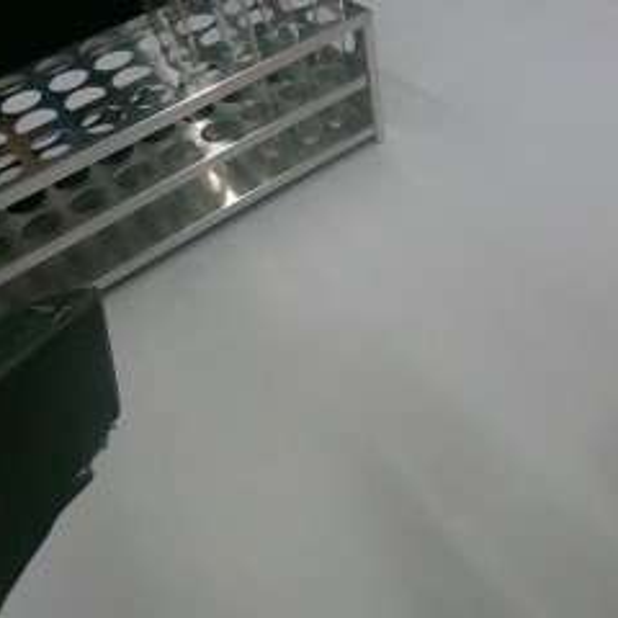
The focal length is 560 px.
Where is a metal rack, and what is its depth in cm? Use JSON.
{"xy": [29, 189], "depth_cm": 22.1}
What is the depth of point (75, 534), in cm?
20.2
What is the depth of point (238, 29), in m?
0.27
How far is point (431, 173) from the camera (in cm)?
29.7
